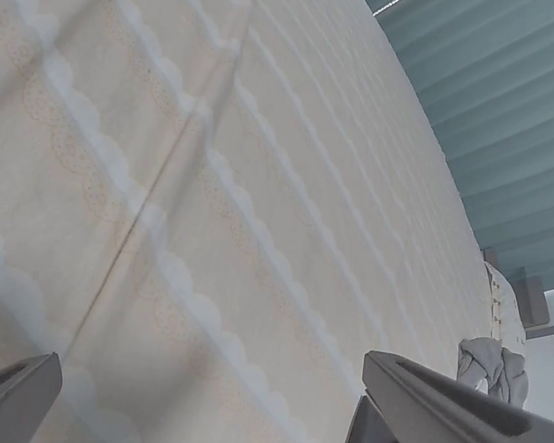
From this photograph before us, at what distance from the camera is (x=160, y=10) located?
8.17 inches

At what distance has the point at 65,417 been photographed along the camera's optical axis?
105mm

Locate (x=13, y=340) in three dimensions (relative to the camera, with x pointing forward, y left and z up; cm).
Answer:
(9.9, 10.0, -4.9)

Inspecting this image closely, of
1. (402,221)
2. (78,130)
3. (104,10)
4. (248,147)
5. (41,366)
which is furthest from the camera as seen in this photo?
(402,221)

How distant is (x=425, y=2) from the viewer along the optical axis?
4.142ft

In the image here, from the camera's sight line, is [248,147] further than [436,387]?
Yes

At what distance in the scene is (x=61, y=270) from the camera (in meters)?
0.122

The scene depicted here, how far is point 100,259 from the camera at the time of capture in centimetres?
13.7

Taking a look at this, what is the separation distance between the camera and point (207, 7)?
255 millimetres

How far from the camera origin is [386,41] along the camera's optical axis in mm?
1088

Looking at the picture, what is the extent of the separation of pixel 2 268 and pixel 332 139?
1.131ft

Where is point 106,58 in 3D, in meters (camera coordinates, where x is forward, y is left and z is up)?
(0.162, 0.097, 0.096)

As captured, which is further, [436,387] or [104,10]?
[104,10]

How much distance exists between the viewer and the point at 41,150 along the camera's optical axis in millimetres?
124

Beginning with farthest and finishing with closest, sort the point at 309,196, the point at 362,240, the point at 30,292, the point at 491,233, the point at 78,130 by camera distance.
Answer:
the point at 491,233, the point at 362,240, the point at 309,196, the point at 78,130, the point at 30,292

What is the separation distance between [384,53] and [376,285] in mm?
839

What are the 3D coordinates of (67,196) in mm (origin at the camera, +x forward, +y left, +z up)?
(131, 95, 11)

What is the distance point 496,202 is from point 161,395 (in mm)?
1871

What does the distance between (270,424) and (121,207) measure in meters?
0.162

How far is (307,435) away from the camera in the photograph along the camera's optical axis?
0.724 feet

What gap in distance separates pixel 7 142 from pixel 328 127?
0.333 metres

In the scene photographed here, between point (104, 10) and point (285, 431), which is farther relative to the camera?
point (285, 431)

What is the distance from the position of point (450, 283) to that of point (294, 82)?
58.6cm
